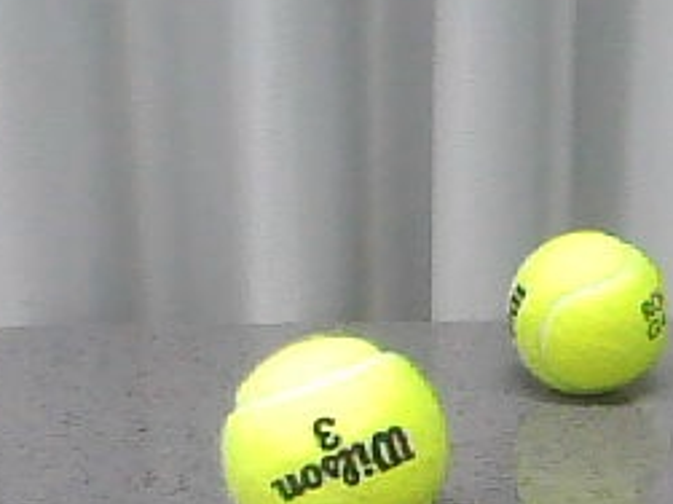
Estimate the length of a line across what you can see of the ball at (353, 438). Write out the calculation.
Real span ≈ 6.7 cm
Edge pixels: (226, 483), (441, 408)
Span in pixels = √((441 - 226)² + (483 - 408)²) = 228 px
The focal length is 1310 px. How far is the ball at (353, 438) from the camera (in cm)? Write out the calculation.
Depth = focal length × real span / span in pixels = 1310 × 6.7 / 228 = 38.5 cm
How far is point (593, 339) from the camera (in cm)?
52.9
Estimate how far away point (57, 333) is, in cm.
66.3
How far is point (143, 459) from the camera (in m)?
0.490
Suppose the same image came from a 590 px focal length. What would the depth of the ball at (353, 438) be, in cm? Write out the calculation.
Depth = focal length × real span / span in pixels = 590 × 6.7 / 228 = 17.3 cm
